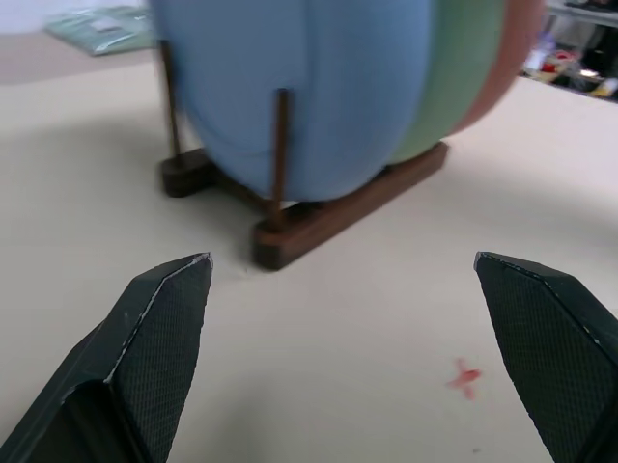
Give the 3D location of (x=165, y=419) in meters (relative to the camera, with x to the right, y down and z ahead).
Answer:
(-0.027, 0.034, 0.070)

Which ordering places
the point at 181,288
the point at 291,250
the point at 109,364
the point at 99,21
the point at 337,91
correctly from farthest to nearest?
the point at 99,21, the point at 291,250, the point at 337,91, the point at 181,288, the point at 109,364

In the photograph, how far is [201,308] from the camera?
0.093 metres

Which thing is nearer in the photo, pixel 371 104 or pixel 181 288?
pixel 181 288

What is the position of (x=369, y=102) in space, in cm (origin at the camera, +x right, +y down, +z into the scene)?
(2.4, -5.3, 15.3)

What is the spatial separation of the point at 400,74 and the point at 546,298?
108mm

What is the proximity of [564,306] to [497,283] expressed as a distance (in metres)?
0.024

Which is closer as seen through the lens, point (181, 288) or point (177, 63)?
point (181, 288)

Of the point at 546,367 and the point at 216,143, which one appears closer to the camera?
the point at 546,367

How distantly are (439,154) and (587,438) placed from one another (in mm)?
283

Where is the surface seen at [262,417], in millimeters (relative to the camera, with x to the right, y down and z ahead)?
(-16, 62, 128)

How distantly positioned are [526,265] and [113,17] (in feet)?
2.159

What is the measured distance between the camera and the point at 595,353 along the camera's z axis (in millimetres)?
61

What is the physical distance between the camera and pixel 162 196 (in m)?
0.251

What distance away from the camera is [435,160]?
31.8 cm

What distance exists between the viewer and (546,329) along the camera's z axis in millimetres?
73

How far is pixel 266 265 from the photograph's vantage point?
0.210 m

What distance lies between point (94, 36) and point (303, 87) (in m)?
0.498

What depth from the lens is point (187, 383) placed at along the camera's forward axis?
3.24 inches

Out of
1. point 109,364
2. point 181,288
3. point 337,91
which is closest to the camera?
point 109,364

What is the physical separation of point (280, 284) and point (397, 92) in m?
0.110

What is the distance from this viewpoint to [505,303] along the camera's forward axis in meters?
0.088

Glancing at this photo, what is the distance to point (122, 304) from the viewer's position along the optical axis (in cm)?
6.9
